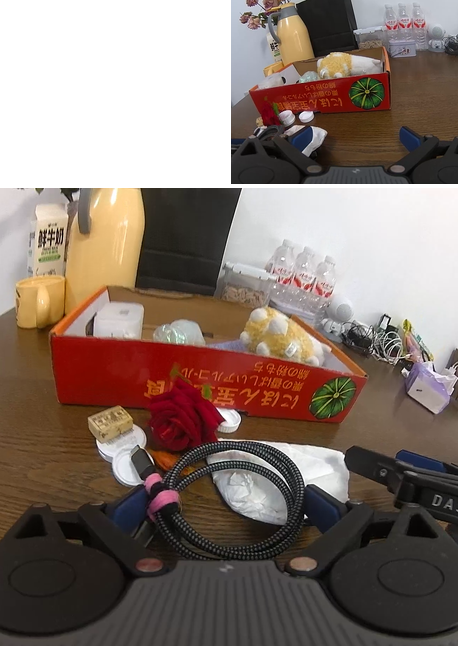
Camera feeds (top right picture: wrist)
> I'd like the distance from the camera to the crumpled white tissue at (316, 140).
Roughly 15 cm
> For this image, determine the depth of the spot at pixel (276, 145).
Roughly 8 cm
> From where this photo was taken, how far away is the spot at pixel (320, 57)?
Roughly 45 cm
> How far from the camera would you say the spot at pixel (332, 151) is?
Roughly 19 cm
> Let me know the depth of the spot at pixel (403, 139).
Roughly 12 cm
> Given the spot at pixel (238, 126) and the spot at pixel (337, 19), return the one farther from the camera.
The spot at pixel (337, 19)
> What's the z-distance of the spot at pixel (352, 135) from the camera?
Roughly 21 cm
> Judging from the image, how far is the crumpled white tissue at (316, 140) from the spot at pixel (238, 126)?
Roughly 31 cm
